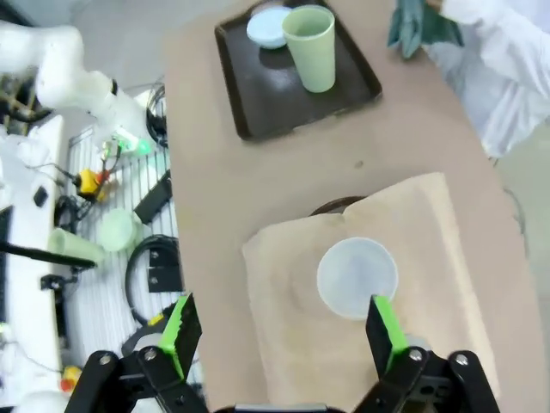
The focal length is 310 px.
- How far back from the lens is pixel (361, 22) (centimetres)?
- 61 centimetres
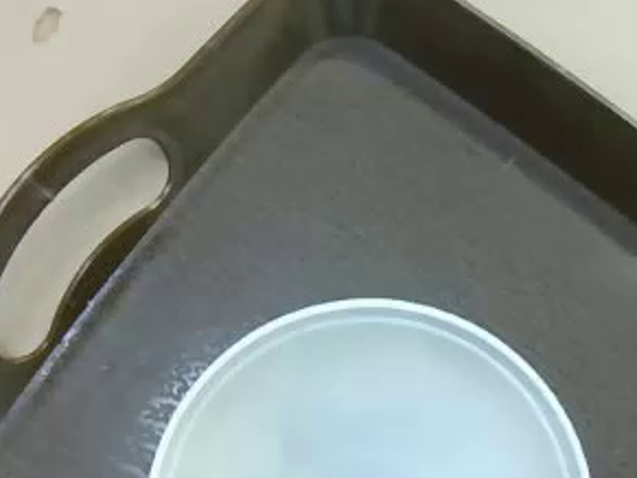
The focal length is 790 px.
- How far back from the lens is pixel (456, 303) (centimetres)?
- 25 centimetres
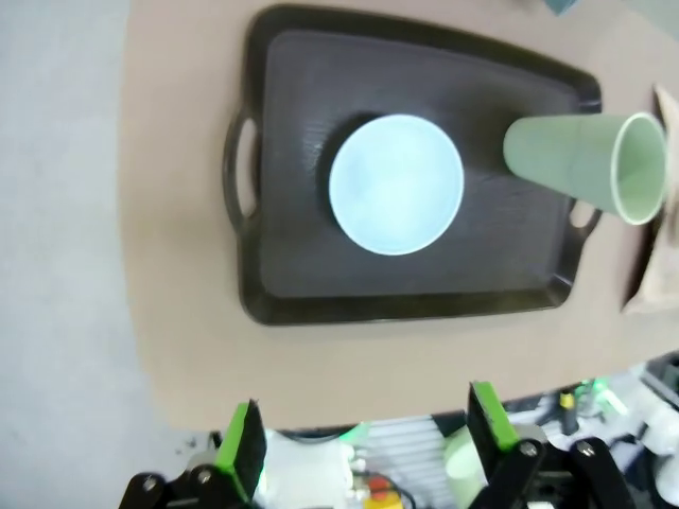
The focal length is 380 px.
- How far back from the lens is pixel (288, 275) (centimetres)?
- 37 centimetres
